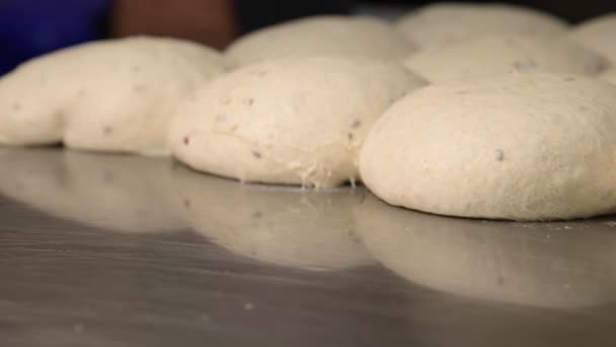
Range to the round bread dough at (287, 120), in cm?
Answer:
about 85.0 cm
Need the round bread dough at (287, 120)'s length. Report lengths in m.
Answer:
about 0.165 m
